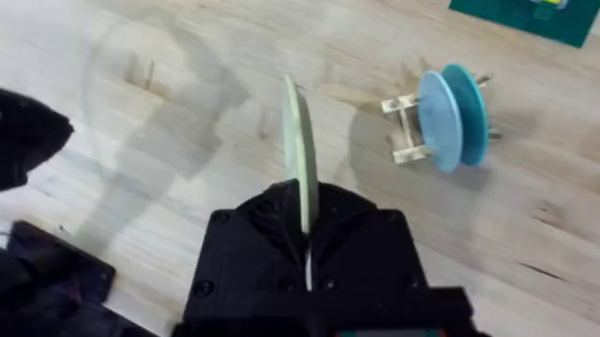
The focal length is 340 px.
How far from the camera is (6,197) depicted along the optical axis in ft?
1.922

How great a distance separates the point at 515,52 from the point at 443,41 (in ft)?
0.279

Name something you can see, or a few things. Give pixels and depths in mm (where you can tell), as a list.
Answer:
- green board (525,14): 412 mm
- rack (407,131): 444 mm
- cream plate (300,149)

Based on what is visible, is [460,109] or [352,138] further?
[352,138]

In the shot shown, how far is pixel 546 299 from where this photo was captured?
0.435 meters

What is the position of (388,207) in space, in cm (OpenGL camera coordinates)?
(11.4, -6.0, -46.5)

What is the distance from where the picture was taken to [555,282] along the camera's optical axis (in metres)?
0.432

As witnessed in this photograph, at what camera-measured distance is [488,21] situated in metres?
0.423

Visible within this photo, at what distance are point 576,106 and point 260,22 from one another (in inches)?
16.33

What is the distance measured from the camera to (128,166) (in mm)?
537

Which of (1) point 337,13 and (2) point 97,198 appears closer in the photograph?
(1) point 337,13

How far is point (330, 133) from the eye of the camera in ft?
1.547

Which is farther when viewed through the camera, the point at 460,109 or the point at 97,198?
the point at 97,198

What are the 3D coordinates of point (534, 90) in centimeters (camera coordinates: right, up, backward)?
(28.2, 9.0, -41.9)

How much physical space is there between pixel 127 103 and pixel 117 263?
0.257 metres

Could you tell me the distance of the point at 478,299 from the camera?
0.451 meters

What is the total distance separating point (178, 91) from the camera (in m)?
0.512

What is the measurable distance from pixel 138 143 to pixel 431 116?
1.399ft
